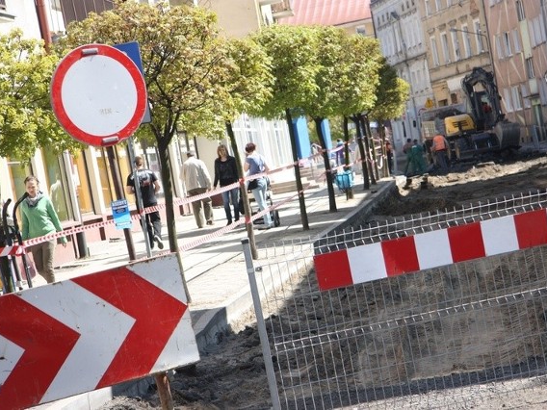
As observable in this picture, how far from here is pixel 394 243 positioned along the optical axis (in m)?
8.11

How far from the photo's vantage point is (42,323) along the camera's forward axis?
7247mm

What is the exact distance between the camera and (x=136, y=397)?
9410 mm

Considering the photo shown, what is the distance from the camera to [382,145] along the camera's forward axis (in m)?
52.9

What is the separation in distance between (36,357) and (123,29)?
8.31 meters

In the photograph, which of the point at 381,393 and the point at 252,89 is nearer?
the point at 381,393

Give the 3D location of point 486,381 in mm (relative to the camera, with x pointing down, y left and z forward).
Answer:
(1095, -1322, 8394)

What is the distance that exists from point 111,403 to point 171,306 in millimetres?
2043

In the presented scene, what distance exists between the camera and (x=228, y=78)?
55.1ft

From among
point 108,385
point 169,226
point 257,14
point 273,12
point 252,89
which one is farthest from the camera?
point 273,12

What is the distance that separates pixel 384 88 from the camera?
167 ft

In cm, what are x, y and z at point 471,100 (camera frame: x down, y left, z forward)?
(-428, -811, 5547)

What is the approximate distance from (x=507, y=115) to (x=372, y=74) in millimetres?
39510

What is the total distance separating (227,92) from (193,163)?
13023mm

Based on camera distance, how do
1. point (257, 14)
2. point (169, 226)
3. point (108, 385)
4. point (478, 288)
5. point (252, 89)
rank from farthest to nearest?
1. point (257, 14)
2. point (252, 89)
3. point (169, 226)
4. point (478, 288)
5. point (108, 385)

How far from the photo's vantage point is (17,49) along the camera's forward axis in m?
16.6

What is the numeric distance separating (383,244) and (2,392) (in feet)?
7.85

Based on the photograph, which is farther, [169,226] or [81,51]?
[169,226]

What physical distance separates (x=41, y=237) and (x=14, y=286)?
1509 millimetres

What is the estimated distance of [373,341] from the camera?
1038 centimetres

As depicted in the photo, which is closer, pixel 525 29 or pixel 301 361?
pixel 301 361

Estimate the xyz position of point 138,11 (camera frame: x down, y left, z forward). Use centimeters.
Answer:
(-217, 151, 1515)

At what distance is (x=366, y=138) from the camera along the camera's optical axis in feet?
148
